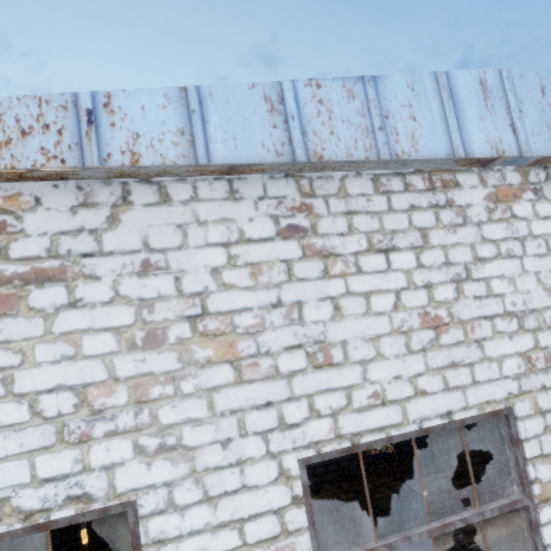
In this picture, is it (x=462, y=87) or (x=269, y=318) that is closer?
(x=269, y=318)

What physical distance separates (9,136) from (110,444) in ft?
9.70

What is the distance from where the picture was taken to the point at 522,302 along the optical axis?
5.86 metres

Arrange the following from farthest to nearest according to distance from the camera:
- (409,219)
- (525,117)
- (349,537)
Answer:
(349,537), (525,117), (409,219)

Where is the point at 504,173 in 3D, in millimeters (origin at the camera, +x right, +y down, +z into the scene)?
(3124, -1380, 6223)

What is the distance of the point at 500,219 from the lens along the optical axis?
237 inches

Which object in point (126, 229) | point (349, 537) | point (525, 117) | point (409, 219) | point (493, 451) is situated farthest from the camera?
point (493, 451)

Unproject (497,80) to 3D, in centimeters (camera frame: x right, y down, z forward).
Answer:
(295, -259, 612)

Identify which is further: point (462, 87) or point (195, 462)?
point (462, 87)

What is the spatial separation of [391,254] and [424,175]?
1.22 m

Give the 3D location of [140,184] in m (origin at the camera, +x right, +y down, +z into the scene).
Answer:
(-1.40, -0.93, 4.64)

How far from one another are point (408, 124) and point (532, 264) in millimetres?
2541

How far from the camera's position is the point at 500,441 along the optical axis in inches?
608

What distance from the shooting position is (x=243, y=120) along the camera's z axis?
15.8 feet

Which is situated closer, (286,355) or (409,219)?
(286,355)

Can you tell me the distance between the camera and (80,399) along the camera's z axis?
13.2 ft

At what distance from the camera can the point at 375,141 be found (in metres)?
5.30

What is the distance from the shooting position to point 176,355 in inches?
173

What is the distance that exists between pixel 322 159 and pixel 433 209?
1.69 meters

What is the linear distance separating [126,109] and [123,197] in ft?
2.79

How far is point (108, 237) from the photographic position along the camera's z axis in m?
4.43

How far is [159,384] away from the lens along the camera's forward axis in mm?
4279

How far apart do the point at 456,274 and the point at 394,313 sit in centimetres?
107
